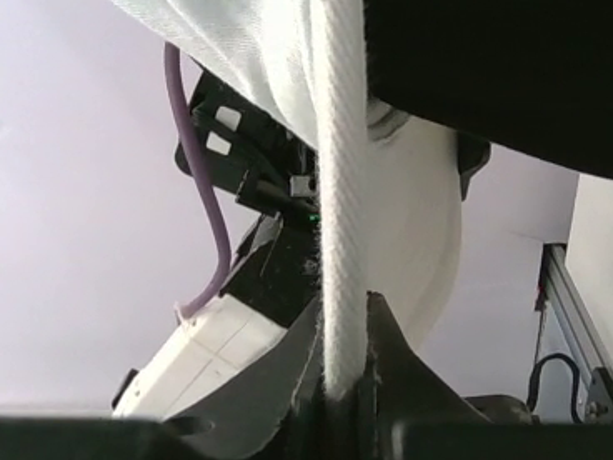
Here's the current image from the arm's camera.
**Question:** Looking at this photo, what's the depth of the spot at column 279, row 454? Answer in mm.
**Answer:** It's roughly 75 mm from the lens.

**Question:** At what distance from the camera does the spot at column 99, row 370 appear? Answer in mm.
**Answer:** Maybe 957 mm.

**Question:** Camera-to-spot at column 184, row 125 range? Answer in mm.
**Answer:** Close to 382 mm.

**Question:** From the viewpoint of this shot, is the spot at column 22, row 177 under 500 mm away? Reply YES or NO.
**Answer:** NO

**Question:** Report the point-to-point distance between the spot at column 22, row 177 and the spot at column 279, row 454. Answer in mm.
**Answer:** Straight line: 854 mm.

